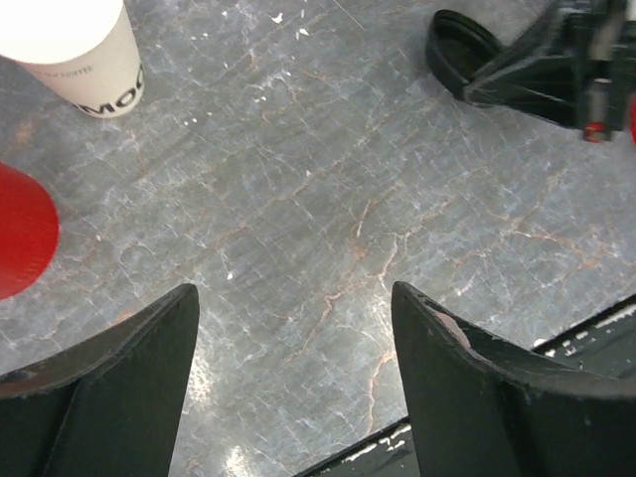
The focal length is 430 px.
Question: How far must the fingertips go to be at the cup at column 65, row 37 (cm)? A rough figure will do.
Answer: approx 21 cm

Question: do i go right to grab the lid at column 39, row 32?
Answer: No

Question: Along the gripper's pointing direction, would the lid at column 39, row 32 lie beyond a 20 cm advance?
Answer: No

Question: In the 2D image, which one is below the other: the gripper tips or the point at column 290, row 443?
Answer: The point at column 290, row 443

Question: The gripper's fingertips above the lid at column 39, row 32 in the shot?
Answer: No

